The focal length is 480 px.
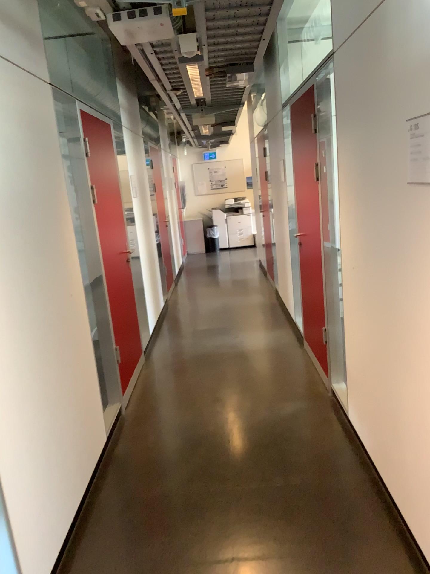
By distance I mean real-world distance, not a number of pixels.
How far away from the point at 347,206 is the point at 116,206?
2.06m

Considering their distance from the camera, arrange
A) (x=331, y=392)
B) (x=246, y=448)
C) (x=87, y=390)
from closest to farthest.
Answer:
(x=87, y=390), (x=246, y=448), (x=331, y=392)

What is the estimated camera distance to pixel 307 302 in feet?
12.1

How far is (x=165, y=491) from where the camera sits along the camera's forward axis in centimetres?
252

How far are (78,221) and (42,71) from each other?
86 centimetres

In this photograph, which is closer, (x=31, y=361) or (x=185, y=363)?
(x=31, y=361)

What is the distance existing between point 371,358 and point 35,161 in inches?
70.7

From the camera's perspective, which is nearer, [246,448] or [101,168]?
[246,448]

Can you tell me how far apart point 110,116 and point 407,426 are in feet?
11.2

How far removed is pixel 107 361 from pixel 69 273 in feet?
2.98

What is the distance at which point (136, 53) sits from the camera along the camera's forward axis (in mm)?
2803

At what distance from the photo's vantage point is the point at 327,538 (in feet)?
6.85

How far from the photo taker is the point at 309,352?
405 centimetres

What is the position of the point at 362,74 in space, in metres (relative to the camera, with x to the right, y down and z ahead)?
(0.64, -0.88, 2.05)

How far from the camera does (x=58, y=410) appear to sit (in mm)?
2180

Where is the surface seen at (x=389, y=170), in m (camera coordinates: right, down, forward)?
(0.67, -0.42, 1.81)

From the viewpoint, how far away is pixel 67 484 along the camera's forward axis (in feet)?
7.28

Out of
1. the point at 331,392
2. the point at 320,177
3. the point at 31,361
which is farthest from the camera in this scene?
the point at 331,392

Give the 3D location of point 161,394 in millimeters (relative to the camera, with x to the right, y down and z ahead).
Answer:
(-409, 882, 3709)

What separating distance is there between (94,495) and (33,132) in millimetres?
1860

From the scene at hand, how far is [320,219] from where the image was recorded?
323cm

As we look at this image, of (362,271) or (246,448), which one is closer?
(362,271)

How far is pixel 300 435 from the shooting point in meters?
2.92
